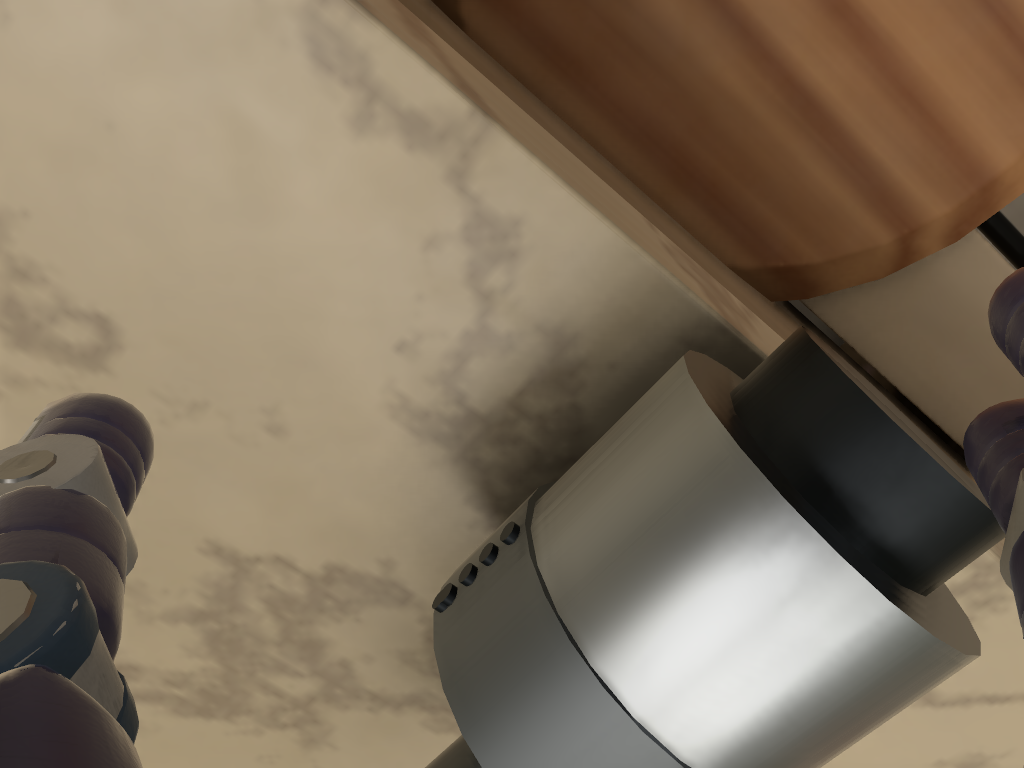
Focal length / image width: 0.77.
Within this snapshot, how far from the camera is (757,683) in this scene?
0.170 m

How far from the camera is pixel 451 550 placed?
282 millimetres

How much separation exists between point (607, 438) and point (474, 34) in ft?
0.919

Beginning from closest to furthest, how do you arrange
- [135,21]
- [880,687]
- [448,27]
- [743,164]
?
[880,687]
[135,21]
[448,27]
[743,164]

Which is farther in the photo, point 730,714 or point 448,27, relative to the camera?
point 448,27

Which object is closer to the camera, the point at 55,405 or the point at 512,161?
the point at 55,405

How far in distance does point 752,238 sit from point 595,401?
24.3 centimetres

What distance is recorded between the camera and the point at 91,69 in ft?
0.698

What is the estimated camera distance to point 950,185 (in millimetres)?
434

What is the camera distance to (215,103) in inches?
8.49

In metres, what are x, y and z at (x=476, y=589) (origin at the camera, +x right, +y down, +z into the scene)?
(-0.009, 0.055, 0.213)

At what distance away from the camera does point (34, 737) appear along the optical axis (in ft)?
0.215

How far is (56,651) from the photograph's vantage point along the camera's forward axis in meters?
0.076

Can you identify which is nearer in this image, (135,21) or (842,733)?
(842,733)

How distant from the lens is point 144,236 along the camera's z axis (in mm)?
233

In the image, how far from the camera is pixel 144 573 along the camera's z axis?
0.958 feet

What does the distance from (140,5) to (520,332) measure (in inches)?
5.26

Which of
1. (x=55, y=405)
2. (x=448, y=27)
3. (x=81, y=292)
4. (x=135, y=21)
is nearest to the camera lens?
(x=55, y=405)

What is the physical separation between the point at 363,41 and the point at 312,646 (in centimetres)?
21.7

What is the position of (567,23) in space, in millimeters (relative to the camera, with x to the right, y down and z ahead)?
(28, -183, 404)

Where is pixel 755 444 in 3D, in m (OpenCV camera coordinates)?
(0.056, 0.014, 0.184)

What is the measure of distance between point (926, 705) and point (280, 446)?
263 mm
